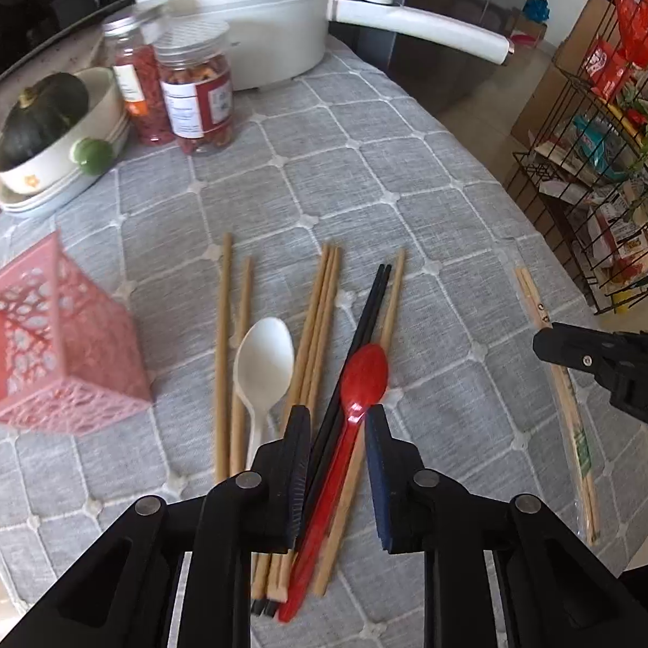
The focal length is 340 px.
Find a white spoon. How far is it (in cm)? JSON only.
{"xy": [264, 355], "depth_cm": 19.9}
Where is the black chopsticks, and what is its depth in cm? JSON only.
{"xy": [374, 311], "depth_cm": 22.3}
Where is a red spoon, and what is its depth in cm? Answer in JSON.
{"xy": [362, 379], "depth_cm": 19.4}
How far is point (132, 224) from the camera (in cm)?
22.8
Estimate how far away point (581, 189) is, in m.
0.38
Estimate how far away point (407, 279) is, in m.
0.24
